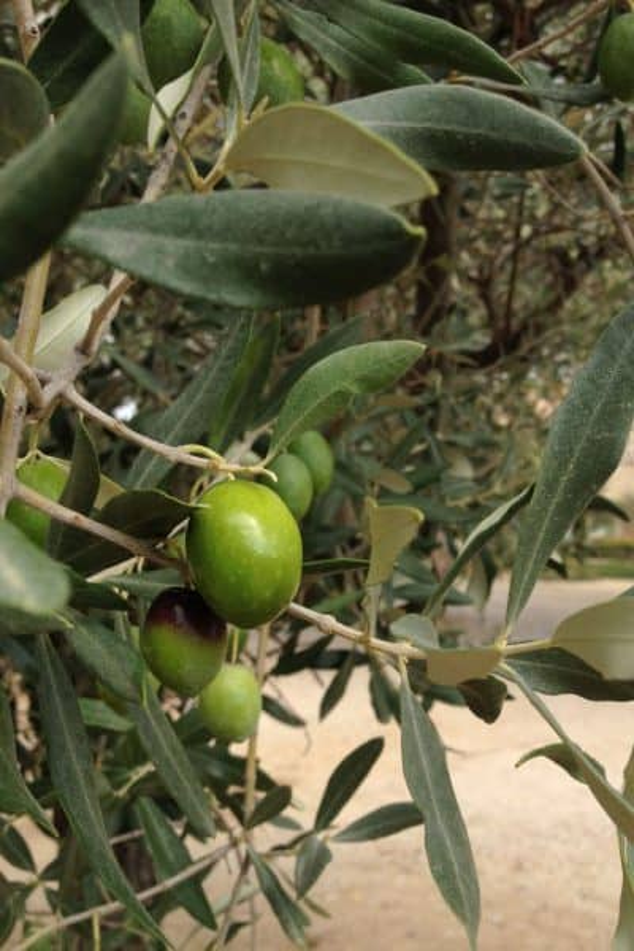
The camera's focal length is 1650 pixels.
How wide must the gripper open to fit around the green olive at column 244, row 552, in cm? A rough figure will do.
Approximately 2 cm.
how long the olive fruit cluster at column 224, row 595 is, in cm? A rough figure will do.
Approximately 4 cm.
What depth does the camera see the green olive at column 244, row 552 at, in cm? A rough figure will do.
Approximately 26 cm.
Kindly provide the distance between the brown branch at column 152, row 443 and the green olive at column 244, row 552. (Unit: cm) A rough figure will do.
Approximately 2 cm.
